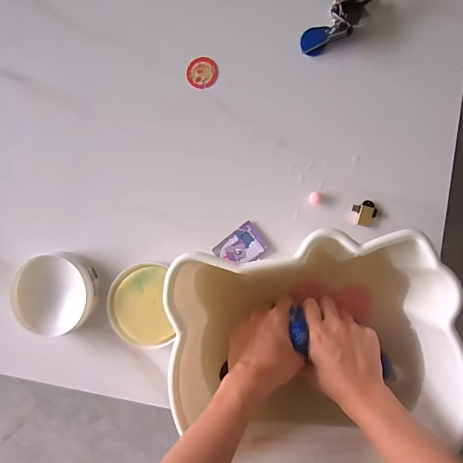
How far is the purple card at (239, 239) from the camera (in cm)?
44.1
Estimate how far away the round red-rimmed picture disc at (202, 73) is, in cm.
45.0
